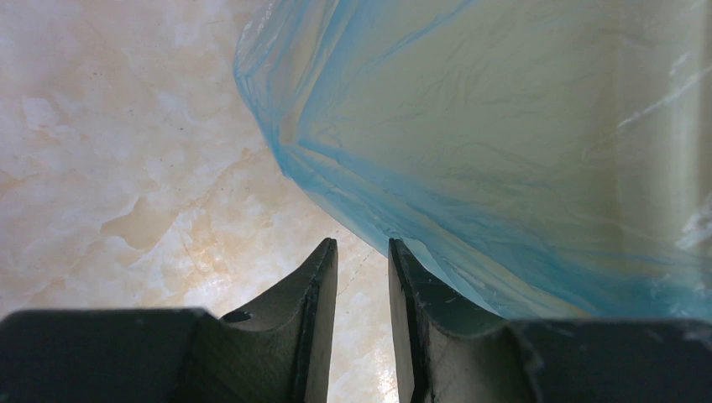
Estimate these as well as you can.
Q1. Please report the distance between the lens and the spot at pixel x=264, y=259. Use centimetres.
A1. The depth is 26.7 cm.

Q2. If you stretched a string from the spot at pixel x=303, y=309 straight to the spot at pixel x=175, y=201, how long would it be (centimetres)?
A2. approx 19.0 cm

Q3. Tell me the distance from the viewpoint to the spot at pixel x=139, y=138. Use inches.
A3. Approximately 8.7 in.

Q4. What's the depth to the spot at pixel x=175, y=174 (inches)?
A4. The depth is 9.1 in.

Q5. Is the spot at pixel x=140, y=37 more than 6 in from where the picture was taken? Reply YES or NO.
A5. YES

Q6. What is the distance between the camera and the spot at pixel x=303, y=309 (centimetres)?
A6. 8.0 cm from the camera.

